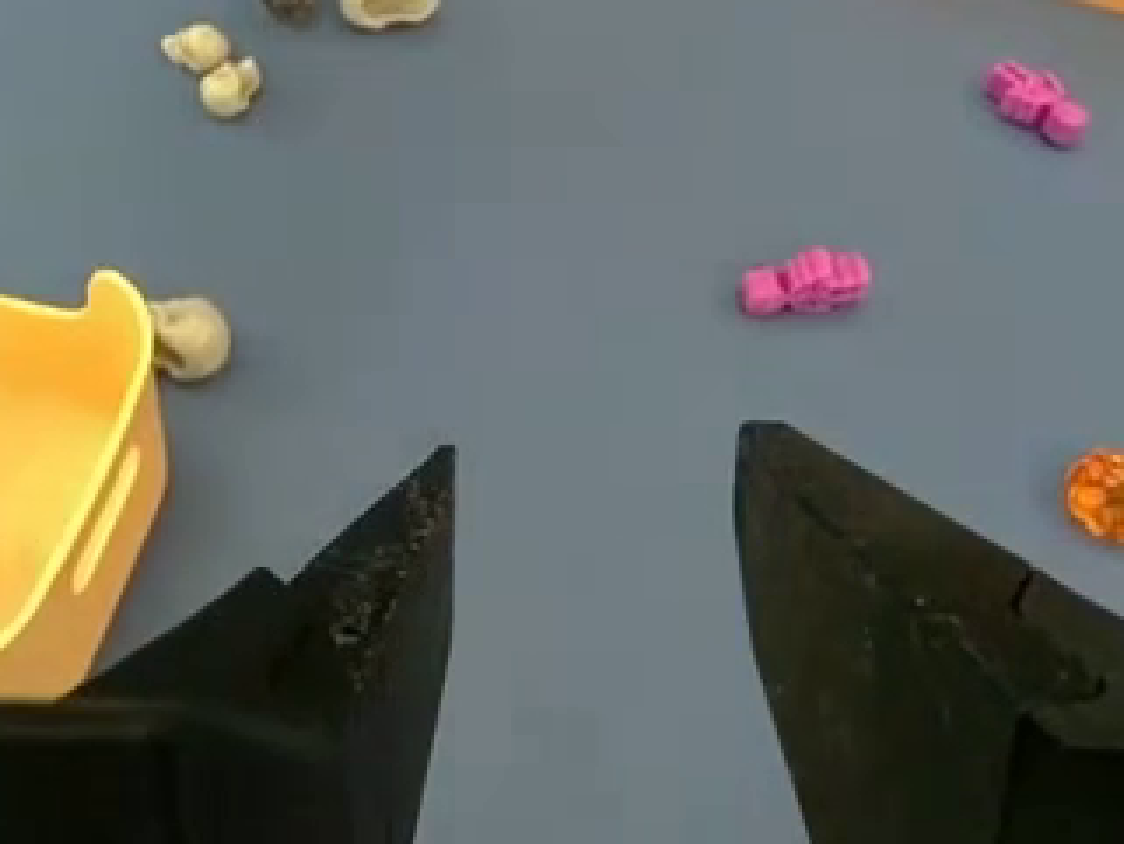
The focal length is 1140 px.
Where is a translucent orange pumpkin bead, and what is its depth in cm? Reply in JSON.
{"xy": [1111, 485], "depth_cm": 28.0}
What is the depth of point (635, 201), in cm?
34.7
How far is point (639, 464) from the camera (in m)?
0.292
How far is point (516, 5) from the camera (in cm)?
40.5
